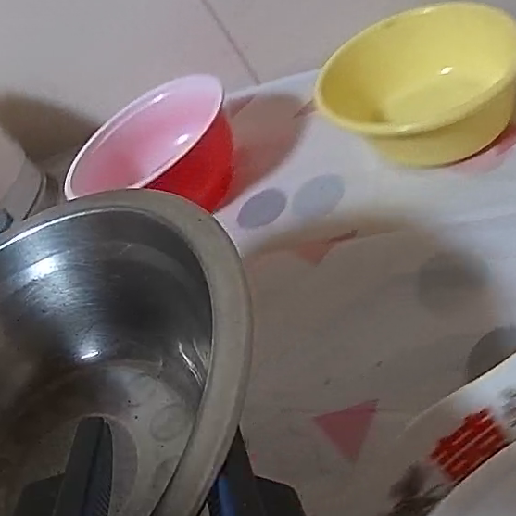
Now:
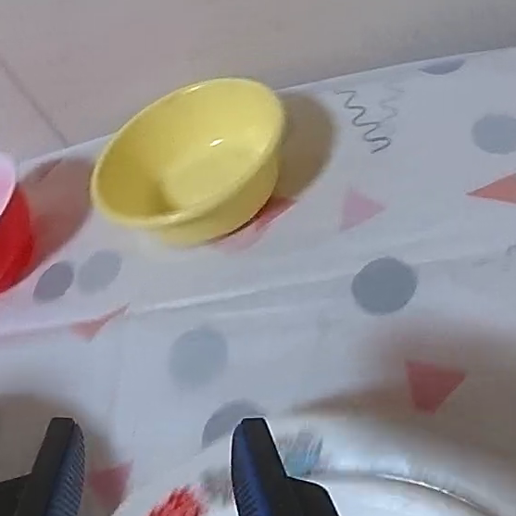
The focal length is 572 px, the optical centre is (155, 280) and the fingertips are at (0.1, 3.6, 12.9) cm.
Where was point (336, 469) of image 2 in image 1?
out of view
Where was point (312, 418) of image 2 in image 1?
out of view
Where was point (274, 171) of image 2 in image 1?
[511, 99]
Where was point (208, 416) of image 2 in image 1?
[473, 344]
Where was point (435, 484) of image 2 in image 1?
out of view
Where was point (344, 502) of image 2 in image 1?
out of view
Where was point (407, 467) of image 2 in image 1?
out of view
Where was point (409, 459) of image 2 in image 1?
out of view
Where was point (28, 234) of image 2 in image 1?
[230, 161]
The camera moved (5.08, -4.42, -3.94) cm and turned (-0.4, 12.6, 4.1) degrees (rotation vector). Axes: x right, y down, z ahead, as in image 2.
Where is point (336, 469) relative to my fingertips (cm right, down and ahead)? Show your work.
In image 1: out of view, so can't triangulate
Depth ≈ 17.3 cm
Right of the camera ≈ 5.9 cm
Down from the camera ≈ 6.1 cm
From the fingertips = (right, down, depth) - fingertips = (5.9, 6.1, 17.3) - (0.1, 3.6, 12.9) = (5.8, 2.5, 4.4) cm
Is that point where the fingertips would close? no
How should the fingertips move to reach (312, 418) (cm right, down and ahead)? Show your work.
In image 1: out of view, so can't triangulate
Depth ≈ 18.8 cm
Right of the camera ≈ 5.4 cm
Down from the camera ≈ 4.7 cm
From the fingertips = (right, down, depth) - fingertips = (5.4, 4.7, 18.8) - (0.1, 3.6, 12.9) = (5.3, 1.1, 5.9) cm
Is that point where the fingertips would close? no
